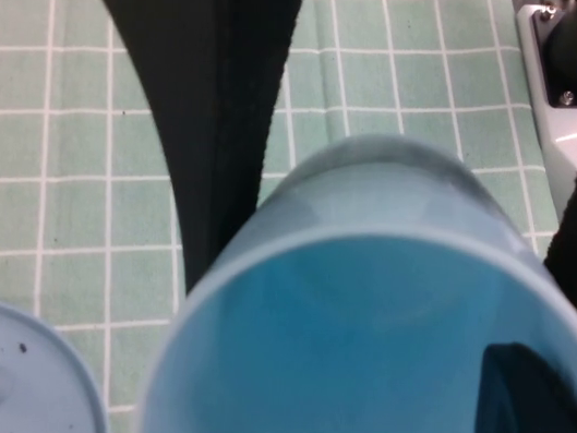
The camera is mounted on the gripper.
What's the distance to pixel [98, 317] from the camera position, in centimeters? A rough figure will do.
Approx. 39 centimeters.

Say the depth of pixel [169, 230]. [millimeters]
Approx. 412 millimeters.

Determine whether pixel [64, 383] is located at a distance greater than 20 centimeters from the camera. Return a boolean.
True

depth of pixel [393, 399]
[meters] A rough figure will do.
Approx. 0.15 meters.

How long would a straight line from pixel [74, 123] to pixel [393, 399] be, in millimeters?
Approx. 336 millimeters.

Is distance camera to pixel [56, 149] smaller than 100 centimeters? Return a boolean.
True

